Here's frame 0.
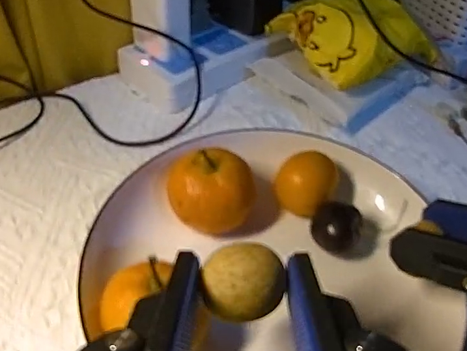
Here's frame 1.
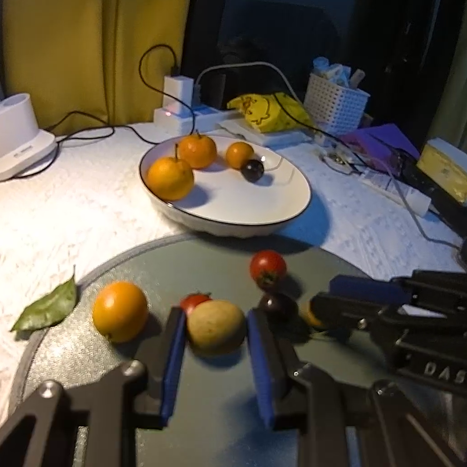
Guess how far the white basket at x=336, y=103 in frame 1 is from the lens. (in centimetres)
About 42.6 cm.
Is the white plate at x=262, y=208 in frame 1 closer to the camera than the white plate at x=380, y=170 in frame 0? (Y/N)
N.
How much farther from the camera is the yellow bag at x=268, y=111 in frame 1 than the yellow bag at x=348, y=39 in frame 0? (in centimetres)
10.9 cm.
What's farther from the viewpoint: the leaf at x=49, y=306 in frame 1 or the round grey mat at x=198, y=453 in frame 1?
The leaf.
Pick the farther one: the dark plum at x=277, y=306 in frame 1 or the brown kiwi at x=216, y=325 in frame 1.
The dark plum.
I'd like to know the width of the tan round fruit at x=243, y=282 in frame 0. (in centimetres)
About 2.4 cm.
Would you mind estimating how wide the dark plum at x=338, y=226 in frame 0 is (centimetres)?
About 2.6 cm.
